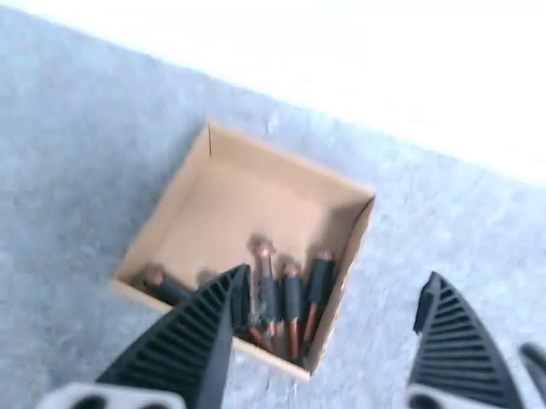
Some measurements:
[INFO] closer one (pixel (315, 76), pixel (499, 382)): pixel (499, 382)
[INFO] closer one (pixel (102, 386), pixel (437, 178)): pixel (102, 386)
[INFO] closer one (pixel (268, 367), pixel (229, 80)): pixel (268, 367)
[INFO] estimated 3D distance, pixel (268, 367) to pixel (229, 80): 0.283 m
[INFO] pixel (229, 94)–pixel (437, 178) distance: 0.228 m
[INFO] Euclidean distance pixel (315, 76) to pixel (499, 382): 0.334 m
